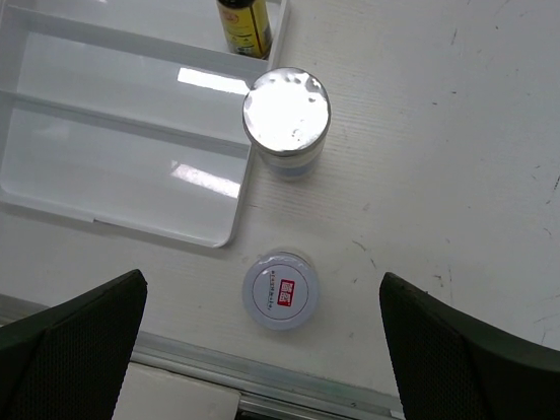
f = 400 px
what's the forward distance to the whitish silver-lidded cylinder @ (x=288, y=112) from the fingertips along the approach axis 14.4 cm
From the wrist camera view, how far is the white tray @ (x=110, y=123) from the fingertips? 34.1 cm
